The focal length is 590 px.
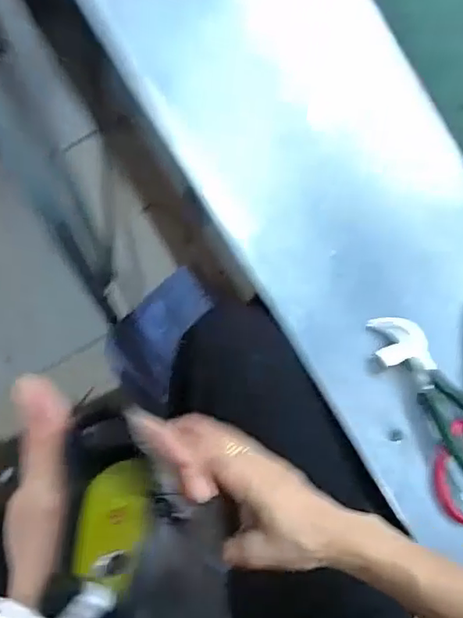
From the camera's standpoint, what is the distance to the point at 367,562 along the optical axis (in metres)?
0.360

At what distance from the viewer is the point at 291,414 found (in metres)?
0.523

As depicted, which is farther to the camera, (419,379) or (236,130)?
(236,130)

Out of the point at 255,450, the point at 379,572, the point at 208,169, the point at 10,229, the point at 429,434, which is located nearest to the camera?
the point at 379,572

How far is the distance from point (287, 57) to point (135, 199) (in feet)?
2.591

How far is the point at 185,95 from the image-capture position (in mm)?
589

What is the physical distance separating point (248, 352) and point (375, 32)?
1.039ft

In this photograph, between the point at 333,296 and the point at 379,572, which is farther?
the point at 333,296

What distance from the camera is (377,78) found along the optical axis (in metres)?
0.589

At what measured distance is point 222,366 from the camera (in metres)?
0.530

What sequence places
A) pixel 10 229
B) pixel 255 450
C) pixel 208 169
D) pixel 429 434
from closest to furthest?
pixel 255 450
pixel 429 434
pixel 208 169
pixel 10 229

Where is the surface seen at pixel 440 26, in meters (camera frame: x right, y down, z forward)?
(0.209, -0.264, 0.634)

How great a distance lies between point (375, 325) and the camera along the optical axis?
53.9cm

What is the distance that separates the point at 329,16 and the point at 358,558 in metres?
0.490

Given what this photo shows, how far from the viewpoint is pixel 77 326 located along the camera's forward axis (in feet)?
4.439

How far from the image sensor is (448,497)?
0.492 m

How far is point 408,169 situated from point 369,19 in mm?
139

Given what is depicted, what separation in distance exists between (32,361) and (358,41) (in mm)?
970

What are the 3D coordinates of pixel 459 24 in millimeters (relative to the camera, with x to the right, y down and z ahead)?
(227, -266, 632)

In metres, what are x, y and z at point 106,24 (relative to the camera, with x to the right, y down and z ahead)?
(-0.105, -0.238, 0.605)

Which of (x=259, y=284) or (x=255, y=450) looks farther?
(x=259, y=284)

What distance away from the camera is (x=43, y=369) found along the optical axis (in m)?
1.319

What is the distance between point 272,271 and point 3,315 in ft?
3.081
